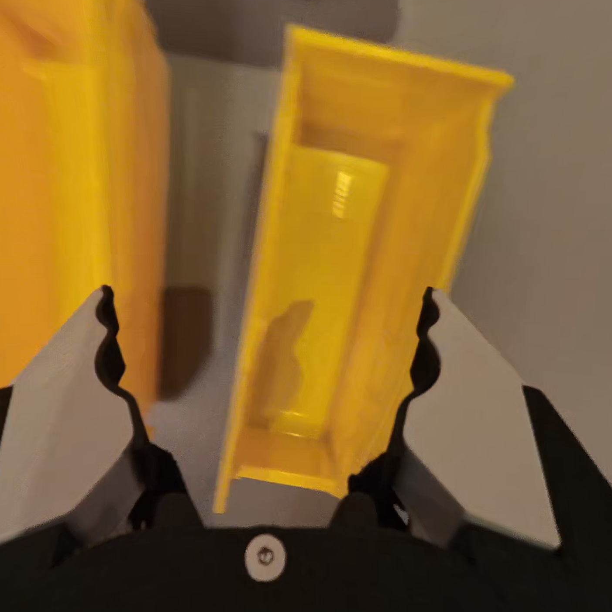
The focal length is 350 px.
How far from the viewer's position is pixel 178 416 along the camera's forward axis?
319mm

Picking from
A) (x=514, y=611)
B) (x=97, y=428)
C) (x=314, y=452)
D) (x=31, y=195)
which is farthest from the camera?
(x=314, y=452)

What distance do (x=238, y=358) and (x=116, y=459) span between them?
0.25 metres

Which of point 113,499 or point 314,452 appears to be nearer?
point 113,499

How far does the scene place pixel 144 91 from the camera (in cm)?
19.1

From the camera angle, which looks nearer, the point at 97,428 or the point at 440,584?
the point at 440,584

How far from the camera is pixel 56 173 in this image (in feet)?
0.77

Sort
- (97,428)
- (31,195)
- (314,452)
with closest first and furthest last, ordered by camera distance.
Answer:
(97,428), (31,195), (314,452)

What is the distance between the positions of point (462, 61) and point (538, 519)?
306 millimetres

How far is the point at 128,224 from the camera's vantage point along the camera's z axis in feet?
0.60

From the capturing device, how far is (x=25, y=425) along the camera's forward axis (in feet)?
0.22

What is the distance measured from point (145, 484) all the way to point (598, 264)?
0.37 metres

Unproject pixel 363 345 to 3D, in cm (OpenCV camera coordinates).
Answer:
(4.4, 3.2, 28.6)

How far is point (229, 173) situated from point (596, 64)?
275 mm

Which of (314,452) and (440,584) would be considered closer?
(440,584)

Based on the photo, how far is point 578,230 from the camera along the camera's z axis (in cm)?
30.8

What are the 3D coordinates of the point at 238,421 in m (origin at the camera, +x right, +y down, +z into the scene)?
(-0.044, 0.073, 0.215)

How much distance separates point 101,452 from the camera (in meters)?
0.06

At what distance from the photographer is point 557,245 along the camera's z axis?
310mm

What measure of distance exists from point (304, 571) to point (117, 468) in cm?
3.8

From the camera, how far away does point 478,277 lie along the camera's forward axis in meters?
0.31

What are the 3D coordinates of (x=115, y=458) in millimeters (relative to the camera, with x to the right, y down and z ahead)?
(-37, 29, 63)

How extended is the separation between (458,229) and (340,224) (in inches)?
4.33
